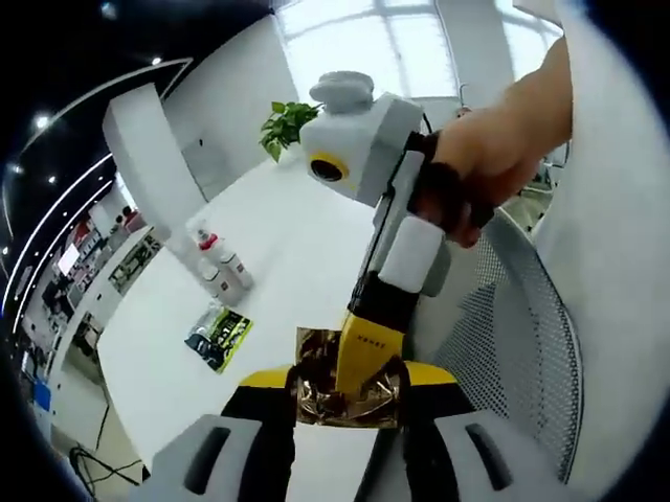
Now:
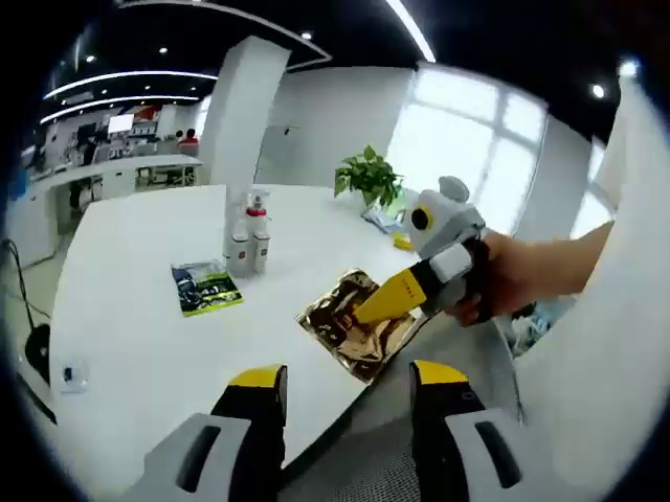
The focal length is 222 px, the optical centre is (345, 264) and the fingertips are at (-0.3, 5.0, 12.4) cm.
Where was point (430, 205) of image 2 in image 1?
[325, 146]
